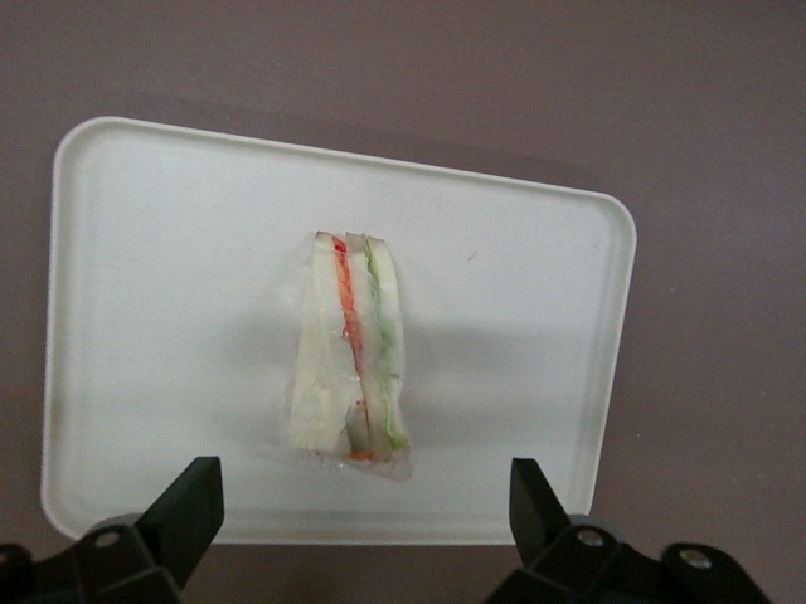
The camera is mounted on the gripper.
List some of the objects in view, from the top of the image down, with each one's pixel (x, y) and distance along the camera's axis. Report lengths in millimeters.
- white tray: [176, 254], 296 mm
- wrapped sandwich: [345, 393], 309 mm

